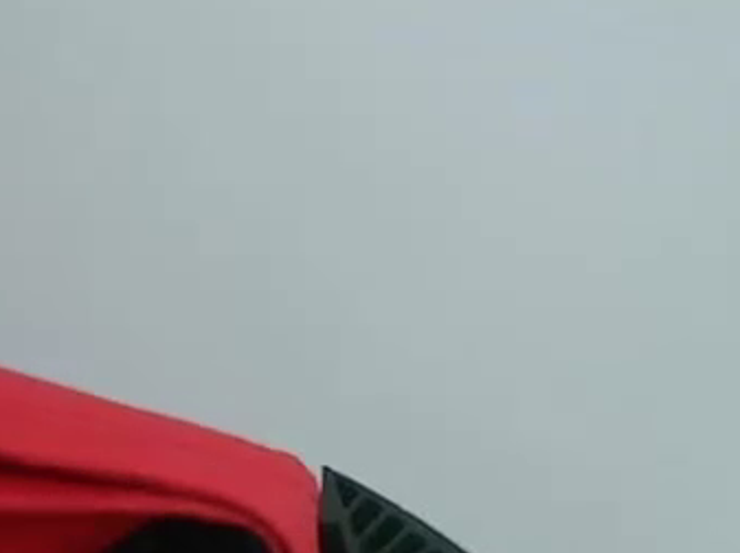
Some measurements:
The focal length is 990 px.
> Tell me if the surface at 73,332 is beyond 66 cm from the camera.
no
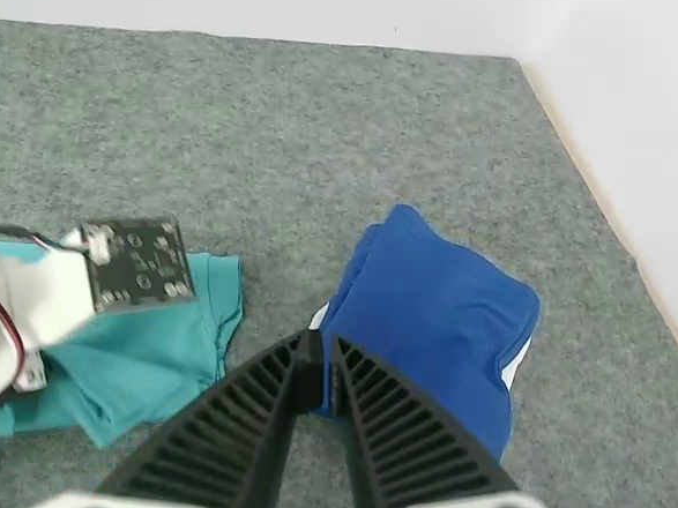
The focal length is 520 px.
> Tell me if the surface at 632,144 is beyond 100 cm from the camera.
no
